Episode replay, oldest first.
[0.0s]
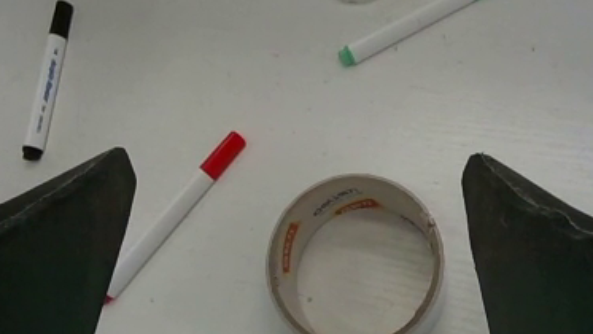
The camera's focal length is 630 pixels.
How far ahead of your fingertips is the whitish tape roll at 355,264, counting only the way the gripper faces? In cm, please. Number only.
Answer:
6.1
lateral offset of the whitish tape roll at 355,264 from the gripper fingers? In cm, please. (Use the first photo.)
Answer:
2.3 to the right
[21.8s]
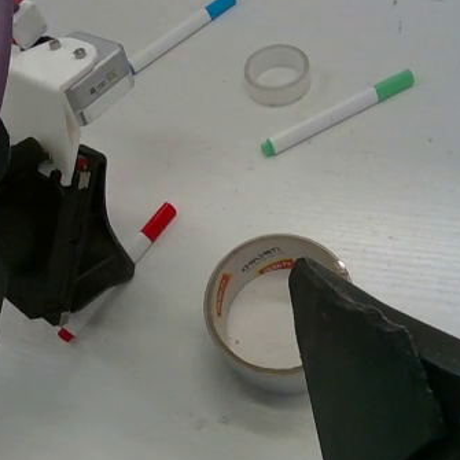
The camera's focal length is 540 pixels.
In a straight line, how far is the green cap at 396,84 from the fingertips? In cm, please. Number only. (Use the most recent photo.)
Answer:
32.3
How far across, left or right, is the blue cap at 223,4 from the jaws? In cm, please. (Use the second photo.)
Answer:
5.5 to the right
